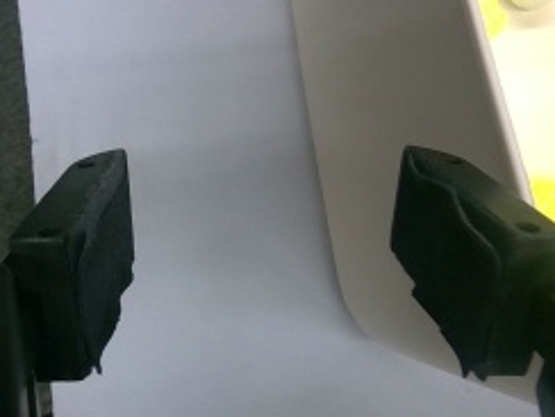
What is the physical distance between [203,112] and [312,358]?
4.87 inches

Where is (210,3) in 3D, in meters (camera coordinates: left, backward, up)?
(0.034, -0.245, 0.103)

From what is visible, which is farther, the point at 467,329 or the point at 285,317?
the point at 285,317

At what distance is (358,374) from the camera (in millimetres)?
224

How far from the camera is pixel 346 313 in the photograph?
0.747ft

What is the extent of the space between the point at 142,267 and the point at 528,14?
23.2cm

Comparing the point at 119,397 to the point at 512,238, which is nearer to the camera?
the point at 512,238

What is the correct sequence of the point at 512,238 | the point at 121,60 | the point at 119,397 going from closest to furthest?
the point at 512,238, the point at 119,397, the point at 121,60

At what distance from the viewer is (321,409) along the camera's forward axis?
21.8 centimetres

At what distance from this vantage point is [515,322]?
82 mm

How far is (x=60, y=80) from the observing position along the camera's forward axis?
8.91 inches

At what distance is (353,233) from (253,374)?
0.08 metres

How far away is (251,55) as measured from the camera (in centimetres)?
24.3

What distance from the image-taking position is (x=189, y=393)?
21.1cm

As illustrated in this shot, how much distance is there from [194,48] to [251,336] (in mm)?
139

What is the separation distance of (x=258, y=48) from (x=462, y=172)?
0.17m

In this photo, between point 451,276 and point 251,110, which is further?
point 251,110

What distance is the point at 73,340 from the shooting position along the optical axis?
0.248 ft

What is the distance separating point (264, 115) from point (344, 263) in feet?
0.26

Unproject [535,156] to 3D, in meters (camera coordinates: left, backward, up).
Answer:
(-0.124, -0.251, 0.025)

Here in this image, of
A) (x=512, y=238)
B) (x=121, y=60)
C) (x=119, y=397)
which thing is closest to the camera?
(x=512, y=238)

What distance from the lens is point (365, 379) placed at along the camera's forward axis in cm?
22.4

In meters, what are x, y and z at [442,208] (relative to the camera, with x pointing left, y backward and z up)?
(-0.030, -0.093, 0.000)
